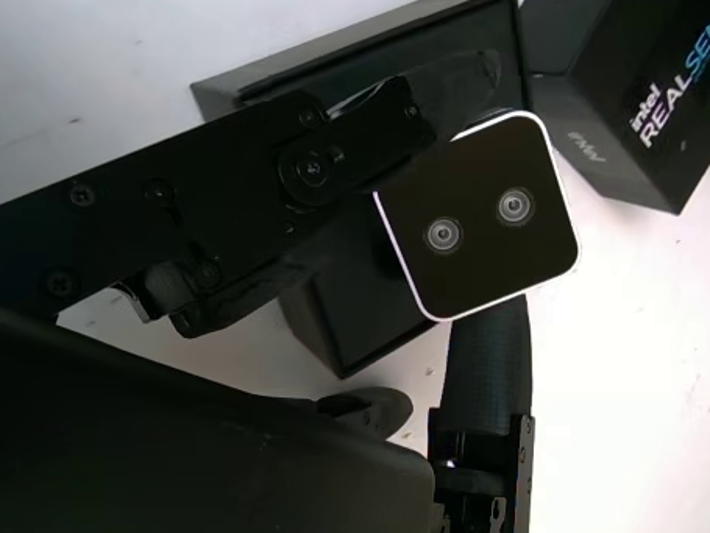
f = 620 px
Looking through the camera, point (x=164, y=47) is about 169 mm away.
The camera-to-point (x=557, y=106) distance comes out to 214 mm.
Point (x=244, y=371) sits 211 mm from the camera.
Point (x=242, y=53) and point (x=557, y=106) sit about 108 mm from each other.
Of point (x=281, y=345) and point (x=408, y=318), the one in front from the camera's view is point (x=408, y=318).
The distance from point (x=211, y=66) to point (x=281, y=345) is 93 mm.
